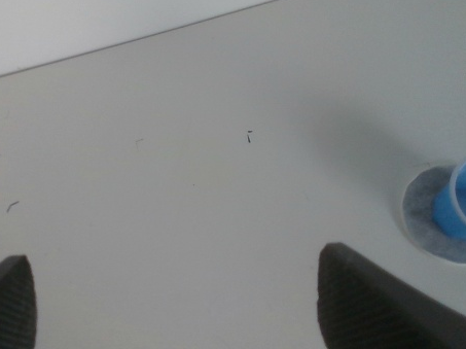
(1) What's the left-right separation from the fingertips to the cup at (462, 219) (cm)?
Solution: 22.0 right
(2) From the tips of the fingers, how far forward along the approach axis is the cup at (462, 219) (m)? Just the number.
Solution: 0.215
